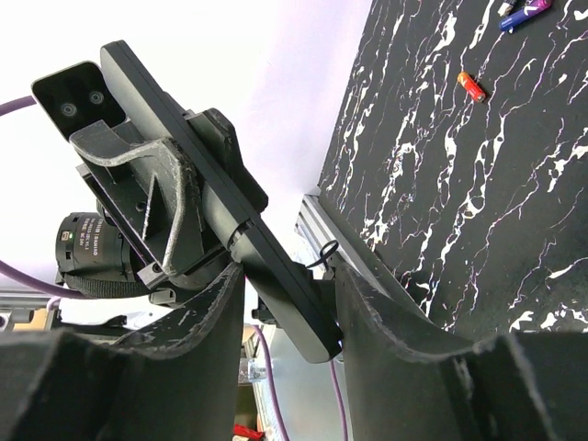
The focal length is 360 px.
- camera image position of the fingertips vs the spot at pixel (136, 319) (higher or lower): higher
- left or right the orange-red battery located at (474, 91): right
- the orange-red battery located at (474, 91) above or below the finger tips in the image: above
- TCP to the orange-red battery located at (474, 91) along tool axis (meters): 0.252
